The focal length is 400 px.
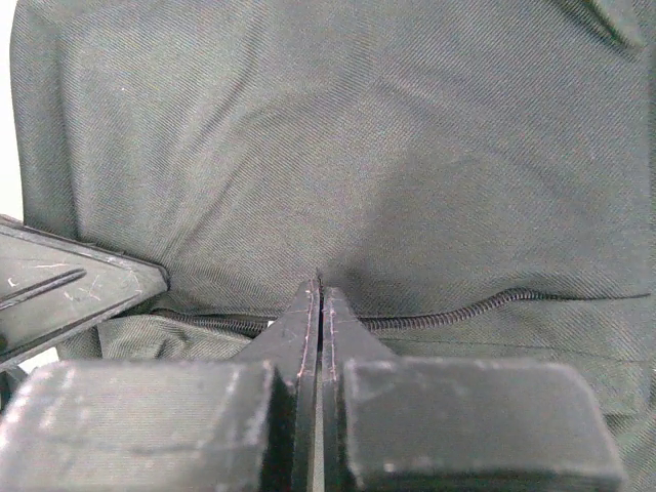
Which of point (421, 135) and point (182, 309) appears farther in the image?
point (182, 309)

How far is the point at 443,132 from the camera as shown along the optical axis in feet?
0.527

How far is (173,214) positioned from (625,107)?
19.6 centimetres

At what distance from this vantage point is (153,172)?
0.645 ft

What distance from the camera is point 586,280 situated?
149 mm

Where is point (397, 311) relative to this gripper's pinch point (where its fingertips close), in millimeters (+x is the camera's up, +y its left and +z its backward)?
(-10, -32, -23)

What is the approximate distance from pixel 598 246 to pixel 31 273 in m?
0.232

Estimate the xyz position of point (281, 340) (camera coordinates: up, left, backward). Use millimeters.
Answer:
(-21, 11, -90)

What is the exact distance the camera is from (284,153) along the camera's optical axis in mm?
173

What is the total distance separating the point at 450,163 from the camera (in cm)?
16.1

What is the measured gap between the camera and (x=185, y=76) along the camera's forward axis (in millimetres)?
187

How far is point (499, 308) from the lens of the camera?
158mm

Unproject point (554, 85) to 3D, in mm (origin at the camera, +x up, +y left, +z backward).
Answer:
(63, -88, -155)

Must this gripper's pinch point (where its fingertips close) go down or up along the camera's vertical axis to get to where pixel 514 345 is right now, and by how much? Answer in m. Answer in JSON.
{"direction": "down", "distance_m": 0.022}

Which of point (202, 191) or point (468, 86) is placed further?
point (202, 191)

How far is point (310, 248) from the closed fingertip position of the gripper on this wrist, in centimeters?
3.1

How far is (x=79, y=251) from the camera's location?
7.04 inches

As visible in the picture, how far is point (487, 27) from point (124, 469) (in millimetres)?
183

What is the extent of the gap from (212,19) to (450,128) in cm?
11.9

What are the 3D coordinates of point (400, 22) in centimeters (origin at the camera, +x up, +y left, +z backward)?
(9.3, -2.9, -16.5)

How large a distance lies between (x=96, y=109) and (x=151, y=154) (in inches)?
1.59

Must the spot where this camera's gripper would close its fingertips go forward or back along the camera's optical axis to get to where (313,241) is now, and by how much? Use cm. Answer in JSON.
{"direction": "forward", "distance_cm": 2.5}

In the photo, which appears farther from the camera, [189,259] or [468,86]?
[189,259]

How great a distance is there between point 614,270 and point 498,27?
0.340ft

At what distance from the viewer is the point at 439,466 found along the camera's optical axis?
0.094 feet
